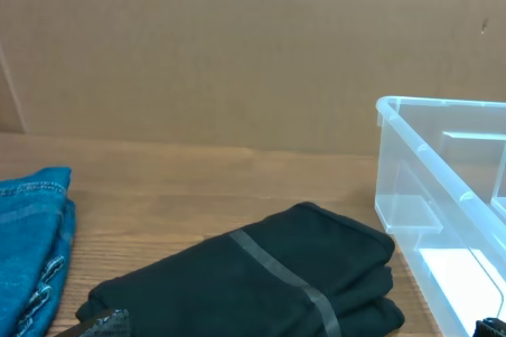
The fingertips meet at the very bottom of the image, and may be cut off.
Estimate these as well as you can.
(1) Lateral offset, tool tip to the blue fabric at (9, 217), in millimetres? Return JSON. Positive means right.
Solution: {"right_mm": -266}
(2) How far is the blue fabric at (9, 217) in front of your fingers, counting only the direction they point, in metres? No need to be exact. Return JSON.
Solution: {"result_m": 0.22}
